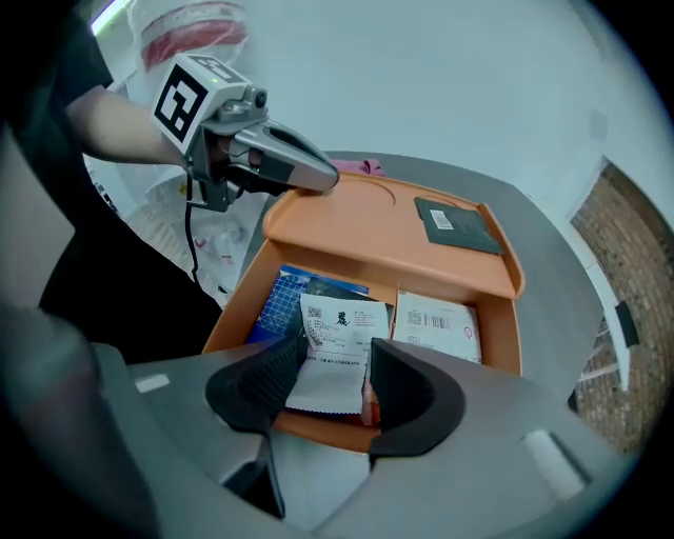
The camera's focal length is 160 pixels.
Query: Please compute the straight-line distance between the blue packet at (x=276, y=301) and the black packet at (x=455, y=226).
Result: 19.4 cm
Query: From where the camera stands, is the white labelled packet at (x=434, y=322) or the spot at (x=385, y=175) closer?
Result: The white labelled packet at (x=434, y=322)
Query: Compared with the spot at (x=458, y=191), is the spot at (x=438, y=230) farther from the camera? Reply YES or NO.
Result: NO
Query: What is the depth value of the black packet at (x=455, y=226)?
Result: 13.7 cm
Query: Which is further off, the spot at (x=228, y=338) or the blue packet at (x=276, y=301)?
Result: The blue packet at (x=276, y=301)
